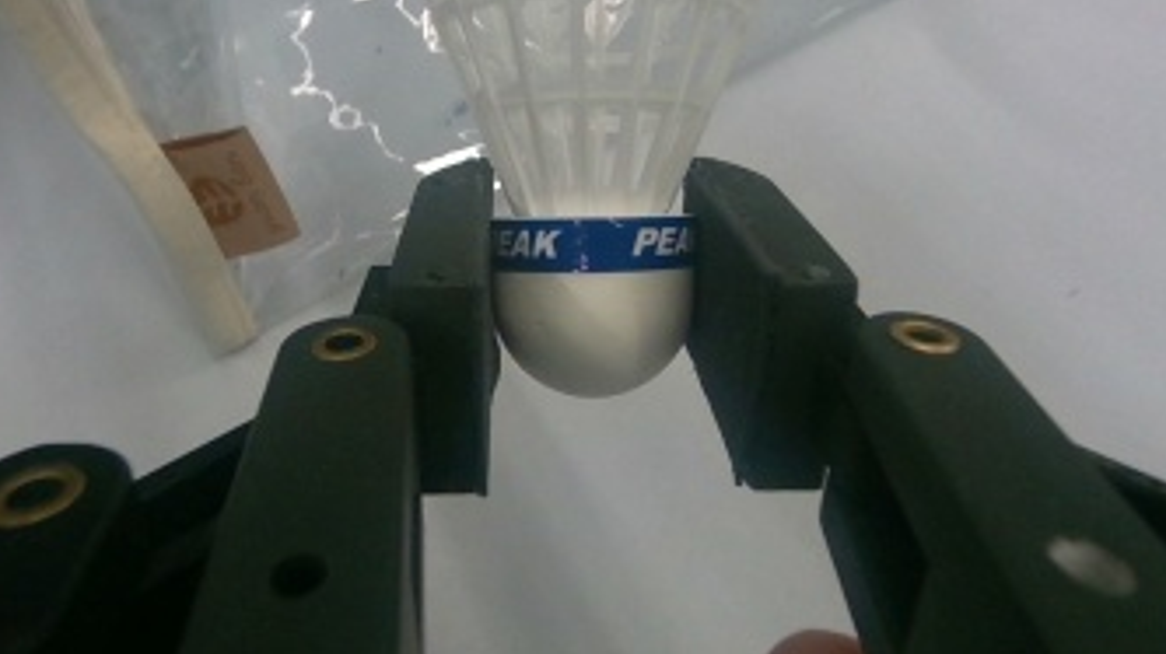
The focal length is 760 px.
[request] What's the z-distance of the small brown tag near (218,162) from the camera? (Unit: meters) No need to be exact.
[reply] 0.15 meters
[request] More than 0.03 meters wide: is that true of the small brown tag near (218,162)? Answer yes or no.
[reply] no
